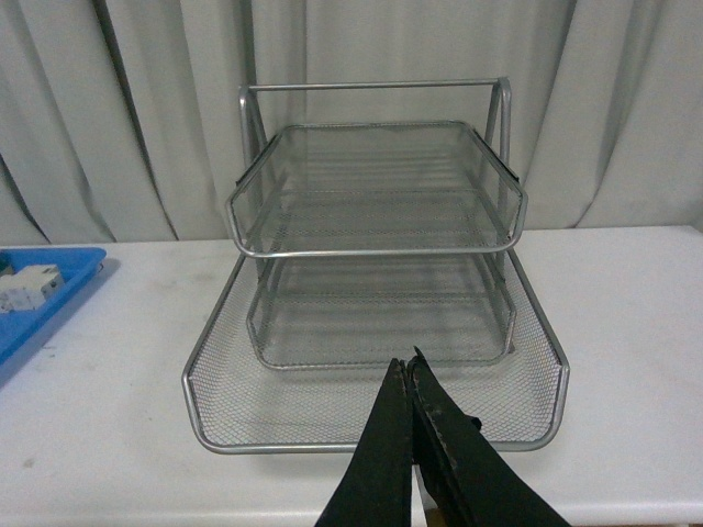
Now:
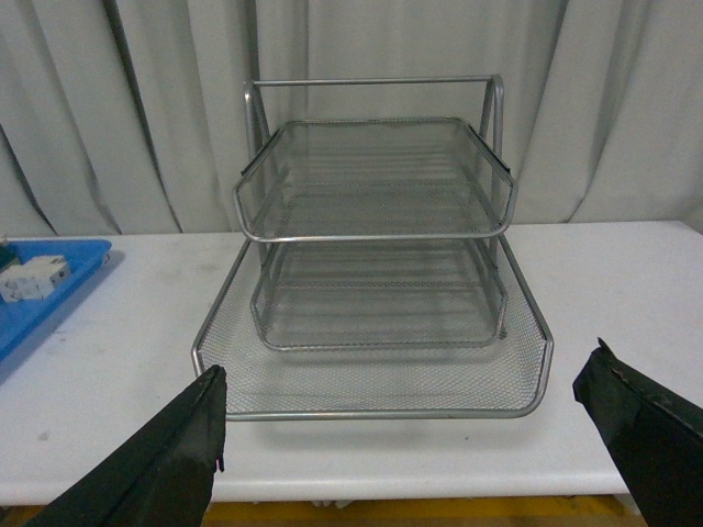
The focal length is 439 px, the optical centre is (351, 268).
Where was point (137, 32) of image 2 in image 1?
[129, 34]
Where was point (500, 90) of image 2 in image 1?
[507, 94]
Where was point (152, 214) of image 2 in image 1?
[146, 221]
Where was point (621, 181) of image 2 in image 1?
[630, 186]
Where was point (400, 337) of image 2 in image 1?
[403, 352]
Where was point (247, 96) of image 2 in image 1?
[243, 101]
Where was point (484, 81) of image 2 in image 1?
[490, 85]
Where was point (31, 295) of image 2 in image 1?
[22, 307]
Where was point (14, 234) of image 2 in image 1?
[6, 242]
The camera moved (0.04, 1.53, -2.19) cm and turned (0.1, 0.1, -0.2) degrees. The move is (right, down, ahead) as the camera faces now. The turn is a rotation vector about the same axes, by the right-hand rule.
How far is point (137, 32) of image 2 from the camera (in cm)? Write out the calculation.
Same point in image 1: (129, 34)
Lens distortion: small
Without the rotation = (129, 34) rotated by (-0.1, -0.1, 0.2) degrees = (129, 34)
Disparity in x = 129 - 137 = -8 px, too small to triangulate
Depth by eye ~ 58.2 cm
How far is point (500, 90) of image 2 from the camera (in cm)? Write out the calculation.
Same point in image 1: (507, 94)
Lens distortion: small
Without the rotation = (507, 94) rotated by (-0.1, -0.1, 0.2) degrees = (507, 96)
Disparity in x = 507 - 500 = 7 px, too small to triangulate
Depth by eye ~ 57.7 cm
